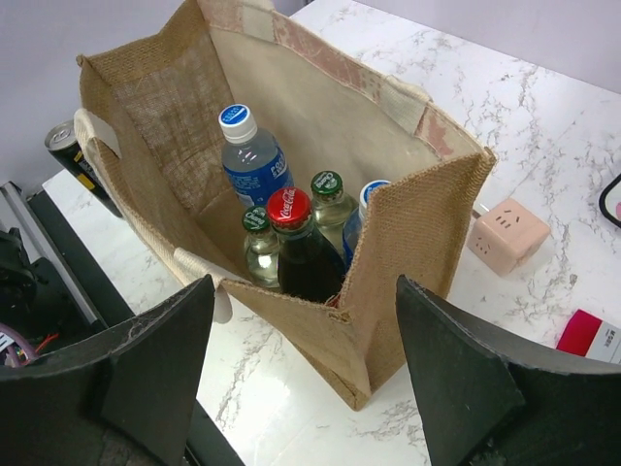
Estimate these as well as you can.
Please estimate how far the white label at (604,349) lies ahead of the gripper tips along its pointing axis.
In the pointing direction, the distance still to close between the jaws and the white label at (604,349) is 6.9 centimetres.
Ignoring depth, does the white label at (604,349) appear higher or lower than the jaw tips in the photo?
The white label at (604,349) is lower in the photo.
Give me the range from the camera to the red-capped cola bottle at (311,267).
The z-distance from the camera to the red-capped cola bottle at (311,267) is 26.7 centimetres.
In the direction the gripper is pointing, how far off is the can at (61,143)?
The remaining forward travel before the fingers are even with the can at (61,143) is 29.7 centimetres.
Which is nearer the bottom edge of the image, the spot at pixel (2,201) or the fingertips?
The fingertips are nearer the bottom of the image than the spot at pixel (2,201).
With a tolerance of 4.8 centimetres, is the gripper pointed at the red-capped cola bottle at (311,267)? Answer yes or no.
no
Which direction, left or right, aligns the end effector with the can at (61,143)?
Relative to the gripper, the can at (61,143) is on the left.
